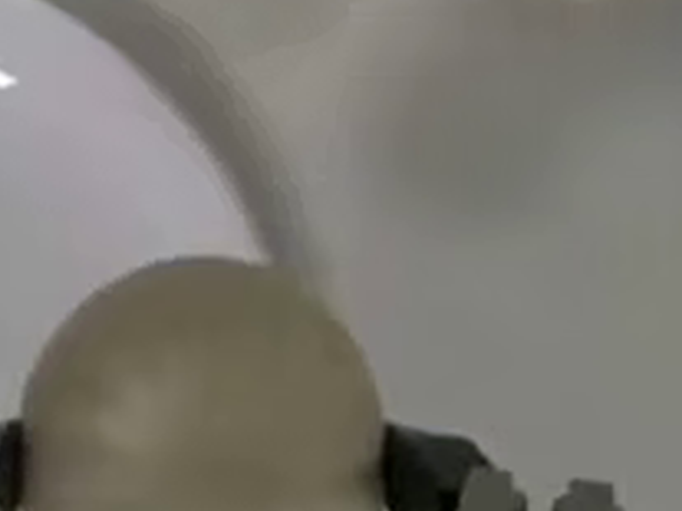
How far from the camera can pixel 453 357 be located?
44.5 cm

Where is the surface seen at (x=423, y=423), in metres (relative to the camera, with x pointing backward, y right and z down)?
(-0.444, 0.030, 0.066)

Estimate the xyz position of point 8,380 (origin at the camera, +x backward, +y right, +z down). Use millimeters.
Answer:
(-386, -123, 46)

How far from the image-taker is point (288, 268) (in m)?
0.42

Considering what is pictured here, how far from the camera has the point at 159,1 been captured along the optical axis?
390 millimetres

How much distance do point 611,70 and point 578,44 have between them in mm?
18

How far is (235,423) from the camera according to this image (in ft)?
0.69

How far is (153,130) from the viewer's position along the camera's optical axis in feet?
1.24

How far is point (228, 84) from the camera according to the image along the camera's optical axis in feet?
1.32

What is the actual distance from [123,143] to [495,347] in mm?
173

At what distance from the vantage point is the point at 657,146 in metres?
0.46

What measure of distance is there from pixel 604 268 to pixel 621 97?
6.9 centimetres

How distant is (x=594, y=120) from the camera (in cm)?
45.1

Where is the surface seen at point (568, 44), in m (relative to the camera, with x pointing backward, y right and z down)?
(-0.444, 0.087, -0.084)

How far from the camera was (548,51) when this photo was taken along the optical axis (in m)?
0.44
